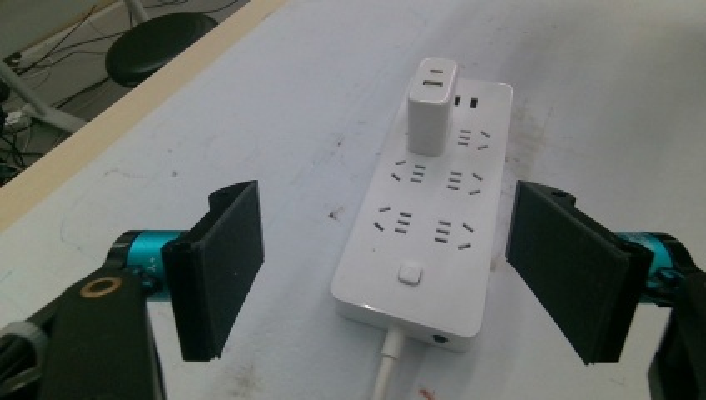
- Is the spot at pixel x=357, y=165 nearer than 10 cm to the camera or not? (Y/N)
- N
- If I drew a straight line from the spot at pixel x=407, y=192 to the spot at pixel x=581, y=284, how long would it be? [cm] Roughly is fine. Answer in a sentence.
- The distance separating the spot at pixel x=407, y=192 and the spot at pixel x=581, y=284 is roughly 17 cm.
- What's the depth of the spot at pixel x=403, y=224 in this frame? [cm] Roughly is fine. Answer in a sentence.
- Looking through the camera, the spot at pixel x=403, y=224 is about 23 cm away.
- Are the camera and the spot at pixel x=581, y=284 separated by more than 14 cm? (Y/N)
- N
